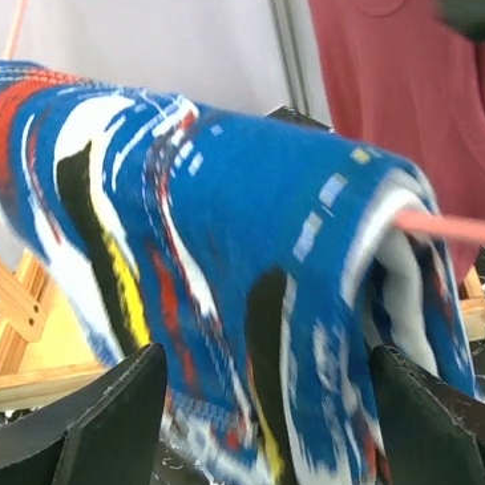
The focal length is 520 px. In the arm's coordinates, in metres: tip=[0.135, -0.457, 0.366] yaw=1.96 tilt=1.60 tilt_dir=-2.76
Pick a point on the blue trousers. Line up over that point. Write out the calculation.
Blue trousers: pixel (185, 223)
Spot straight below the gripper: (272, 361)
Error right in the picture: about -0.015 m
Error up in the picture: about 0.016 m
Picture right, in the arm's axes = (cos(yaw), sin(yaw)) = (cos(1.96), sin(1.96)) = (-0.379, 0.925)
Picture up, in the arm's axes = (-sin(yaw), cos(yaw)) = (-0.925, -0.379)
Move = error right * picture right + error up * picture up = -0.015 * (-0.379, 0.925) + 0.016 * (-0.925, -0.379) = (-0.009, -0.020) m
Target = tip + move = (0.135, -0.457) + (-0.009, -0.020) = (0.126, -0.477) m
Distance to move = sqrt((-0.009)^2 + (-0.020)^2) = 0.022 m
Lined up before the move (within 0.02 m)? 0.022 >= 0.02, so no
